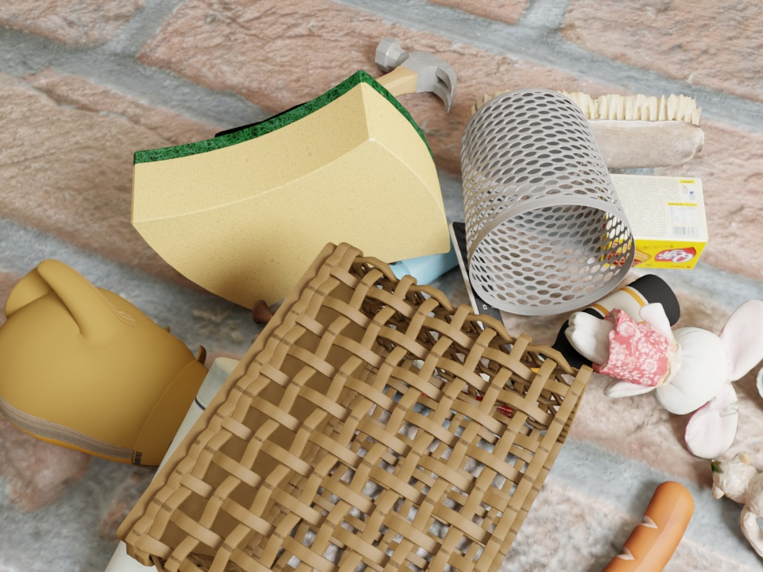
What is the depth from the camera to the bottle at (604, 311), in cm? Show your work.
Edge pixels: (555, 350), (673, 291)
Actual span parallel to the image plane ≈ 13.1 cm
Apparent span = √((673 - 555)² + (350 - 291)²) = 132 px
Focal length ≈ 730 px
Distance from the camera = focal length · actual span / apparent span = 730 · 13.1 / 132 = 72.4 cm
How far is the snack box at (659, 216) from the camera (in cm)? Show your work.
Edge pixels: (618, 198), (703, 198)
Actual span parallel to the image plane ≈ 9.2 cm
Apparent span = 703 - 618 = 85 px
Distance from the camera = focal length · actual span / apparent span = 730 · 9.2 / 85 = 79.0 cm
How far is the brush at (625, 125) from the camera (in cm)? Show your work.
Edge pixels: (564, 93), (701, 148)
Actual span parallel to the image plane ≈ 17.0 cm
Apparent span = √((701 - 564)² + (148 - 93)²) = 148 px
Distance from the camera = focal length · actual span / apparent span = 730 · 17.0 / 148 = 83.9 cm
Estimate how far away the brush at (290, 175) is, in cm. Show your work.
Edge pixels: (147, 245), (427, 145)
Actual span parallel to the image plane ≈ 27.7 cm
Apparent span = √((427 - 147)² + (245 - 145)²) = 297 px
Distance from the camera = focal length · actual span / apparent span = 730 · 27.7 / 297 = 68.1 cm
